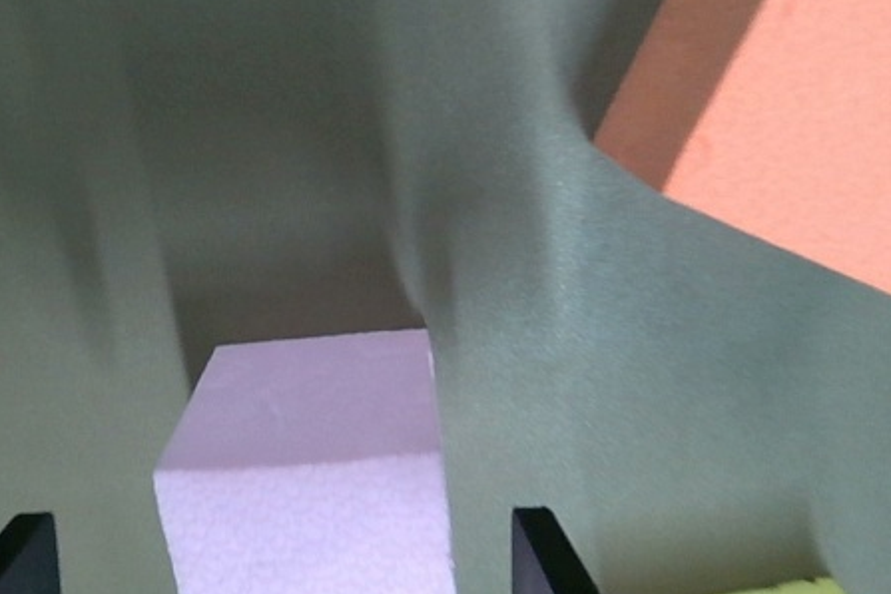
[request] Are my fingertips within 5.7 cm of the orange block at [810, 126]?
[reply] no
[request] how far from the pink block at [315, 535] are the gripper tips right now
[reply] 0.6 in
